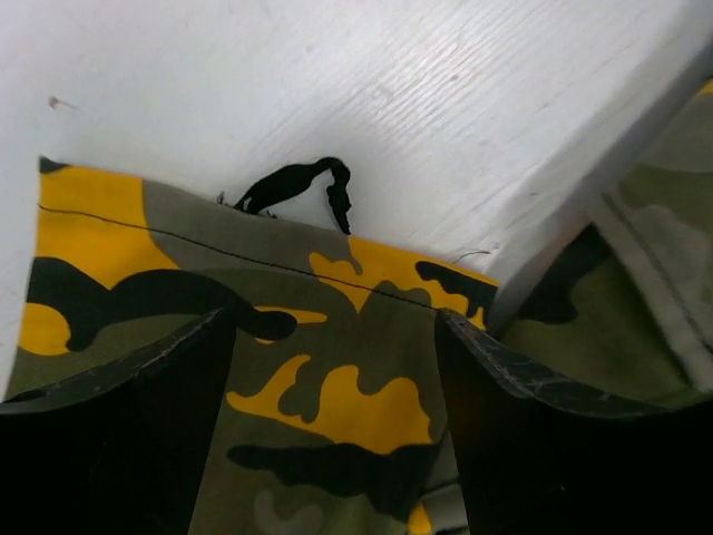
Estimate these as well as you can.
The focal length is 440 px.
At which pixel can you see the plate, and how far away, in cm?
not found
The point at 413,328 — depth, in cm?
around 17.5 cm
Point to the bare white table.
368,78
